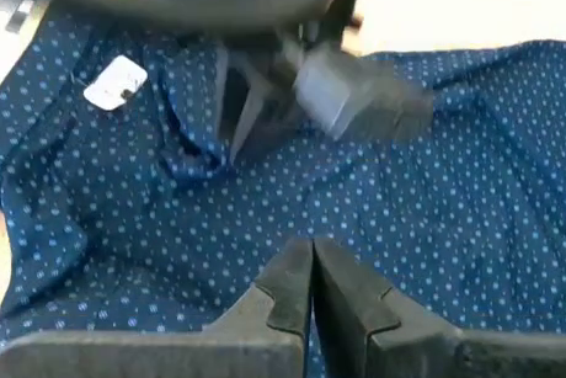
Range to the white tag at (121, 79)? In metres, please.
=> about 0.353 m
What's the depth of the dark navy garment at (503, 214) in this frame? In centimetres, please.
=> about 39.5 cm
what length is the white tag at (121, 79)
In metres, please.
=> about 0.052 m
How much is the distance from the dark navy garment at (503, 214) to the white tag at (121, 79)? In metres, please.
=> about 0.387 m
